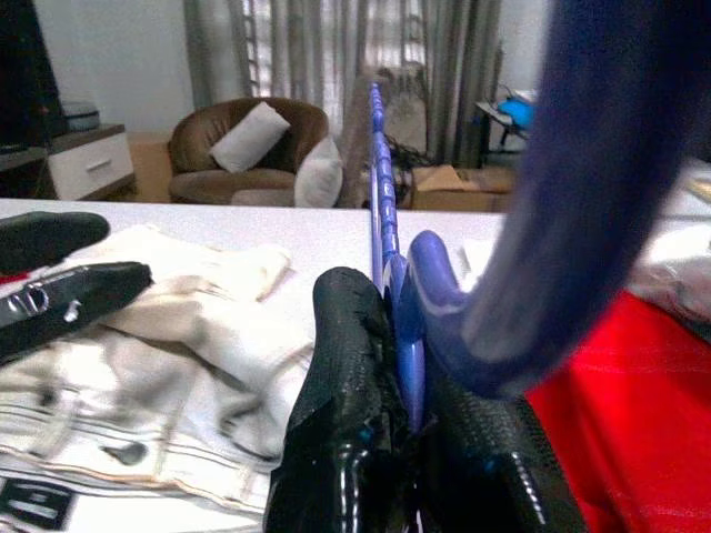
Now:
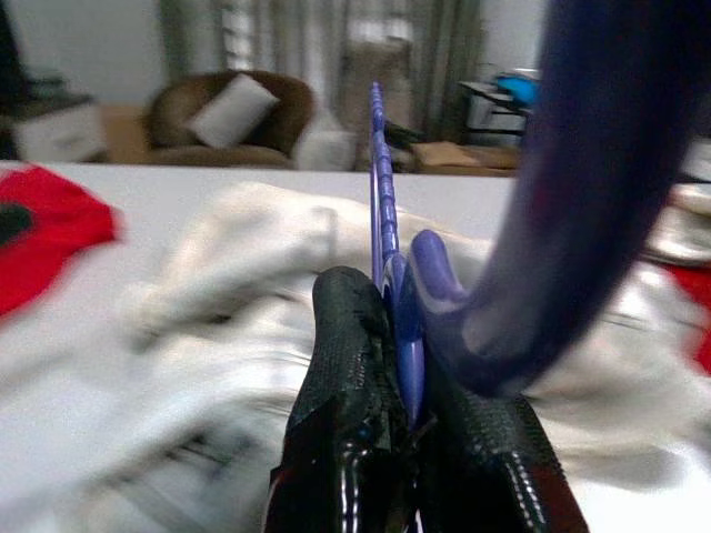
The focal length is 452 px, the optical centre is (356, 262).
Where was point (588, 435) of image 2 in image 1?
hidden
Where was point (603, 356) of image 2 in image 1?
hidden
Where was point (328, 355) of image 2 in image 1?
on the gripper
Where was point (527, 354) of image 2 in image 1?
on the gripper
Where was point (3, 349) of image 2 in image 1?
out of view
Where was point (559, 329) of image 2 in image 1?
on the gripper
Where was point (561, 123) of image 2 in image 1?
on the gripper
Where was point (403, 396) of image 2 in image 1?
on the gripper
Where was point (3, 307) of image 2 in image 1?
out of view
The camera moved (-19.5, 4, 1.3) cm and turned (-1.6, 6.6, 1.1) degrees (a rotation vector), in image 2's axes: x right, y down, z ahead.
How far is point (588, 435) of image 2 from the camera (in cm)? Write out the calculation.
Same point in image 1: hidden, so can't triangulate
Depth by eye: about 24.0 cm
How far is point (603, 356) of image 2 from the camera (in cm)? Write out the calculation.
Same point in image 1: hidden, so can't triangulate
Depth by eye: about 25.1 cm
